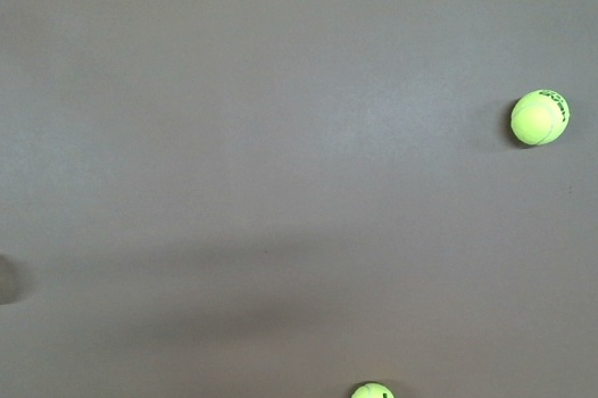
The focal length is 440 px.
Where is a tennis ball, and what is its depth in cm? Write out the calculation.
Position in the image: (540, 115)
Opposite edges: (540, 90), (540, 143)
Size in pixels = 143 - 90 = 53 px
Actual size: about 6.4 cm
Distance from the camera = focal length * actual size / size in pixels = 440 * 6.4 / 53 = 53.1 cm
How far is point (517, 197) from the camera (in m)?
0.611
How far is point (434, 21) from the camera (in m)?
0.566
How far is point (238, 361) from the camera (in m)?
0.672
